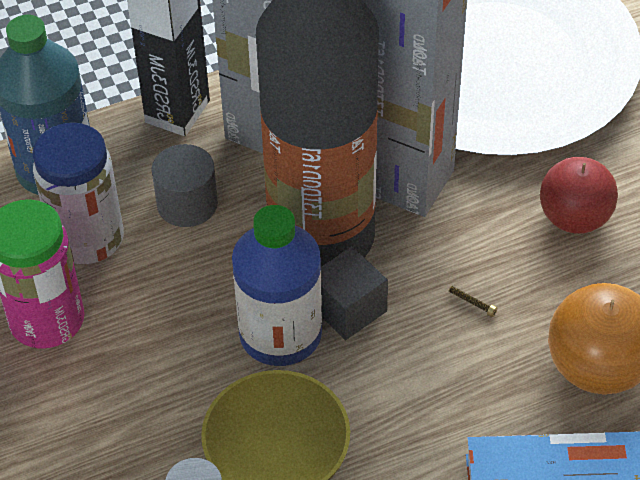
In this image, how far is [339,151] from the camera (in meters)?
1.194

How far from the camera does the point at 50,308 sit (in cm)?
122.7

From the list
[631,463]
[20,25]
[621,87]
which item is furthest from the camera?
[621,87]

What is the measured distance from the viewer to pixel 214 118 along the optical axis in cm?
141.7

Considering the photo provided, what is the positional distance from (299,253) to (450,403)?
171 millimetres

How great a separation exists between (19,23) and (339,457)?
418 mm

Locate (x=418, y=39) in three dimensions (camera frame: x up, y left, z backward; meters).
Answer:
(0.147, -0.072, -1.189)

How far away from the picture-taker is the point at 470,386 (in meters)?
1.244

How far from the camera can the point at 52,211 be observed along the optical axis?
3.936 feet

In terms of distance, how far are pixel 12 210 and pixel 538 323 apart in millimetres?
418

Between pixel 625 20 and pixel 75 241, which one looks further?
pixel 625 20

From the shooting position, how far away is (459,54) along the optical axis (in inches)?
49.39

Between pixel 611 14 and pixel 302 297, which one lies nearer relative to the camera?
pixel 302 297

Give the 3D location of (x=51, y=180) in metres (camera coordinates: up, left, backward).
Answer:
(0.045, 0.205, -1.238)

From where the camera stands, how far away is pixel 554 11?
1.483 meters

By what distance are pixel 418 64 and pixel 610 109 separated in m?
0.253

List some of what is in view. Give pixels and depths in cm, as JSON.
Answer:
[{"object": "bolt", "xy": [474, 301], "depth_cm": 128.5}, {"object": "jar", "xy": [80, 189], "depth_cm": 124.4}]

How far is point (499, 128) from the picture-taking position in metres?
1.395
